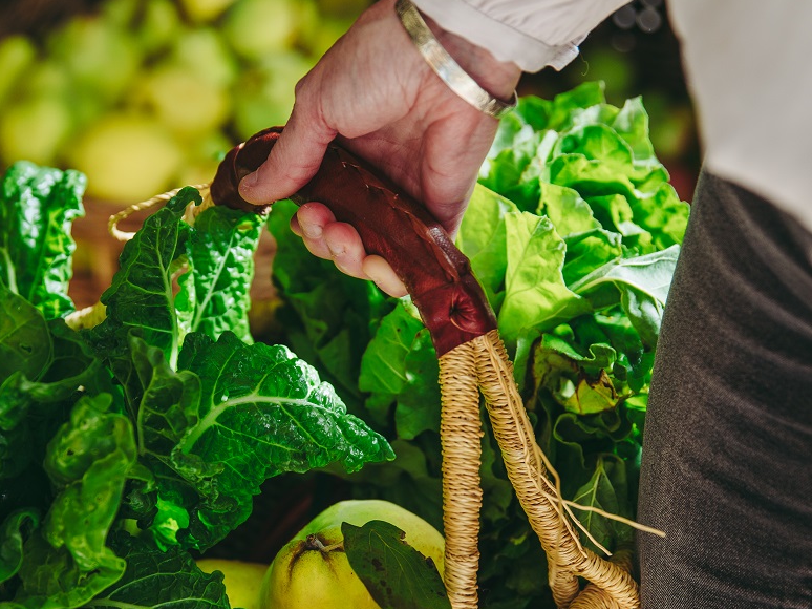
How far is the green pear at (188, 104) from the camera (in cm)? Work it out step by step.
Opposite edges: (143, 78), (221, 125)
True size ~ 11.8 cm
Size in pixels = sqrt((221 - 143)**2 + (125 - 78)**2) = 91 px
Focal length ~ 1270 px
Depth = focal length * true size / size in pixels = 1270 * 11.8 / 91 = 164.7 cm
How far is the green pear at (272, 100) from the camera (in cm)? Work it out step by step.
Opposite edges: (285, 51), (244, 139)
True size ~ 12.6 cm
Size in pixels = sqrt((285 - 244)**2 + (139 - 51)**2) = 97 px
Depth = focal length * true size / size in pixels = 1270 * 12.6 / 97 = 165.0 cm
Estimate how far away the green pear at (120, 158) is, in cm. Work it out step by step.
Opposite edges: (69, 156), (183, 156)
True size ~ 14.4 cm
Size in pixels = 183 - 69 = 114 px
Depth = focal length * true size / size in pixels = 1270 * 14.4 / 114 = 160.4 cm
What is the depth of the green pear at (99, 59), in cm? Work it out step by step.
Opposite edges: (54, 32), (134, 78)
True size ~ 12.4 cm
Size in pixels = sqrt((134 - 54)**2 + (78 - 32)**2) = 92 px
Depth = focal length * true size / size in pixels = 1270 * 12.4 / 92 = 171.2 cm
